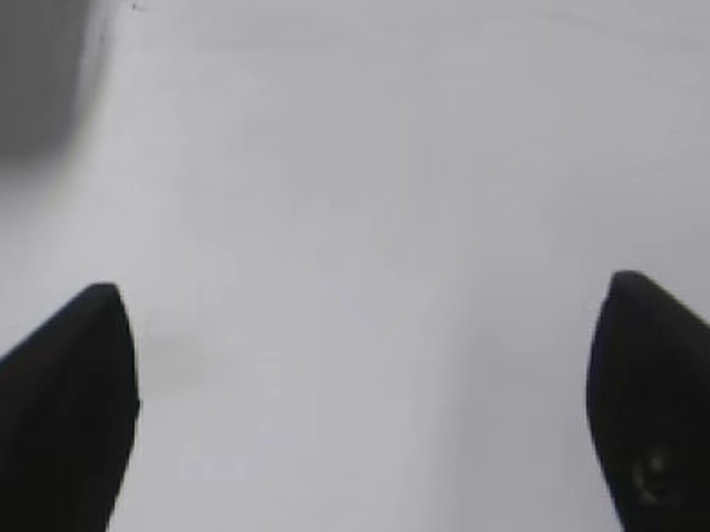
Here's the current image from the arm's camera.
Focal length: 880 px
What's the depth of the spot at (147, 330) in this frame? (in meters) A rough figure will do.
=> 0.40 meters
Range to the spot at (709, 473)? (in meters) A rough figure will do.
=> 0.09 meters
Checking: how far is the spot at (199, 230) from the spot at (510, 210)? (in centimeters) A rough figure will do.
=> 14 centimeters
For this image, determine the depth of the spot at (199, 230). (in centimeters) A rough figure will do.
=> 41 centimeters
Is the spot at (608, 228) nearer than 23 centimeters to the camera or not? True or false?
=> False
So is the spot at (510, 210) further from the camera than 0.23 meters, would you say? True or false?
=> True
